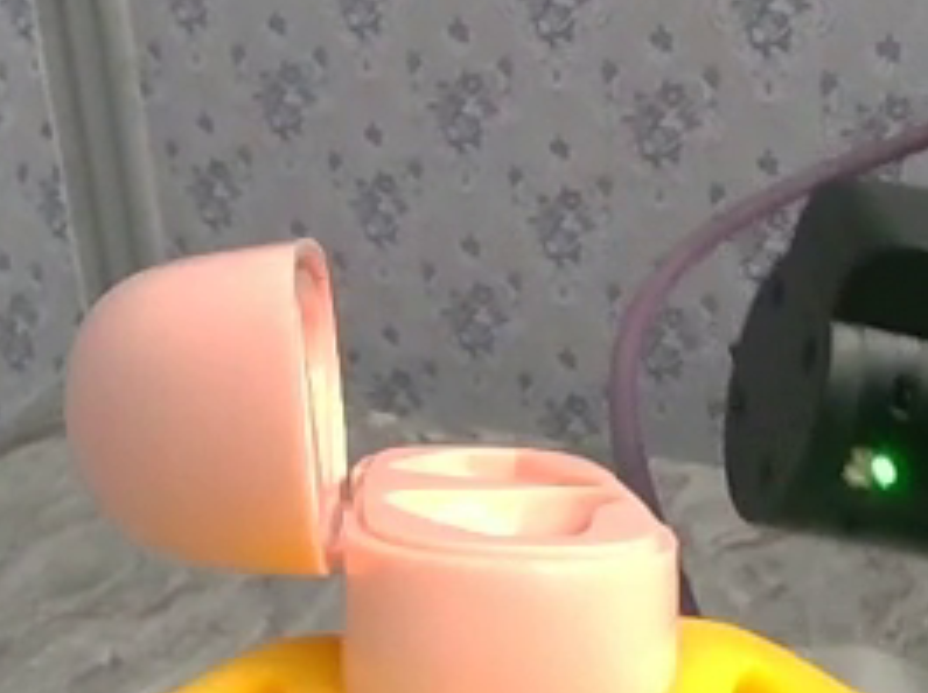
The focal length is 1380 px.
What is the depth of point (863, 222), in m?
0.256
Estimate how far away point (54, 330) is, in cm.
87.4
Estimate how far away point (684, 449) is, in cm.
80.4
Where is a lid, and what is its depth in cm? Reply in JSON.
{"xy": [204, 365], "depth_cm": 8.2}
